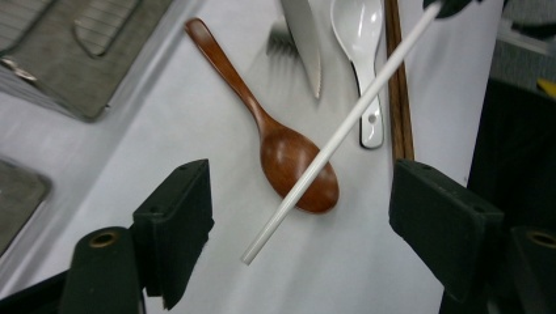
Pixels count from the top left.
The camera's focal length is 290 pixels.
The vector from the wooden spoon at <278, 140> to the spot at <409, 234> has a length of eleven centimetres.
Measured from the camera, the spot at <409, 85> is twenty-three centimetres away.
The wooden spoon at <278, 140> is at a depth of nineteen centimetres.
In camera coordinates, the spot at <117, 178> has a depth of nineteen centimetres.
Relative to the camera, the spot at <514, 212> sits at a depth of twenty-three centimetres.
